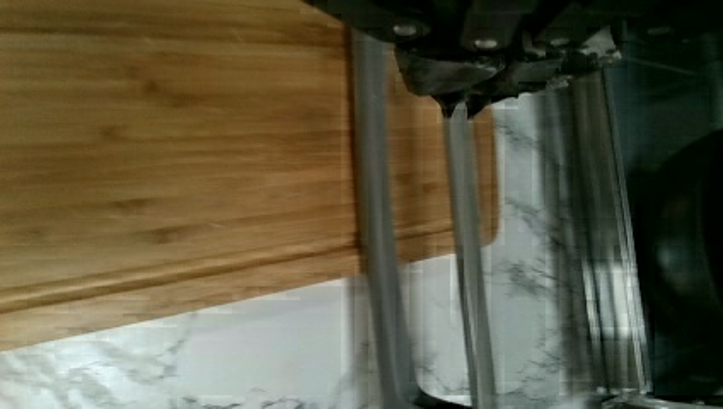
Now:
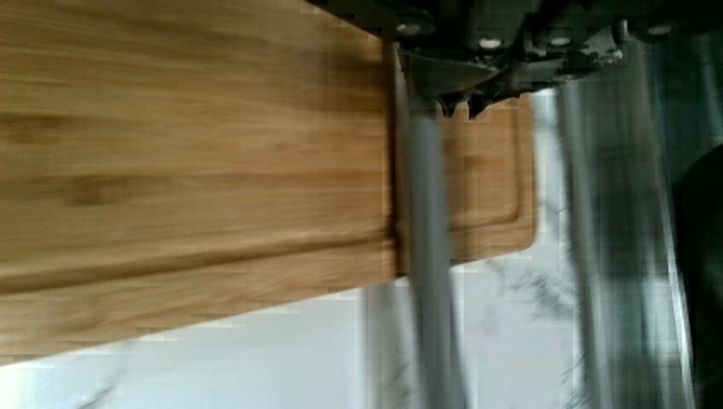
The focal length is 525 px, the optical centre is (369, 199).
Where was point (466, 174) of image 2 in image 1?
[425, 196]
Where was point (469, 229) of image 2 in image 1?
[429, 234]
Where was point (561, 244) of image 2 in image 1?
[539, 238]
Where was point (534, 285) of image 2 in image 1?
[508, 272]
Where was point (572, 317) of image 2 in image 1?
[548, 296]
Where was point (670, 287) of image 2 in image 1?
[624, 270]
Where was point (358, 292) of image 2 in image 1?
[343, 281]
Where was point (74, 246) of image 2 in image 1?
[157, 265]
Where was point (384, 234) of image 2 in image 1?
[353, 244]
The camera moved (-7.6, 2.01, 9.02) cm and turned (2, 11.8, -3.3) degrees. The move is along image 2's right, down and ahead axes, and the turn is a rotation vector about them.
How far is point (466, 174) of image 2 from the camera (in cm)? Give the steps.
Match in image 1: (425, 196)
Lens distortion: small
Without the rotation = (425, 196) rotated by (-2, -11.8, 3.3) degrees = (316, 214)
Parallax in x = 316 - 466 = -150 px
Pixels from centre = 316 - 369 = -53 px
Depth = (focal length * move right - pixels from centre * move ahead) / parallax = (525 * (-7.6) - (-53) * 9.02) / (-150) = (-3990 - (-478.06)) / (-150) = -3511.94 / (-150) = 23.4 cm
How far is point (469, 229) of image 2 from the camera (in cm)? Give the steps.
Match in image 1: (429, 234)
Lens distortion: small
Without the rotation = (429, 234) rotated by (-2, -11.8, 3.3) degrees = (318, 253)
Parallax in x = 318 - 469 = -151 px
Pixels from centre = 318 - 369 = -51 px
Depth = (focal length * move right - pixels from centre * move ahead) / parallax = (525 * (-7.6) - (-51) * 9.02) / (-151) = (-3990 - (-460.02)) / (-151) = -3529.98 / (-151) = 23.4 cm
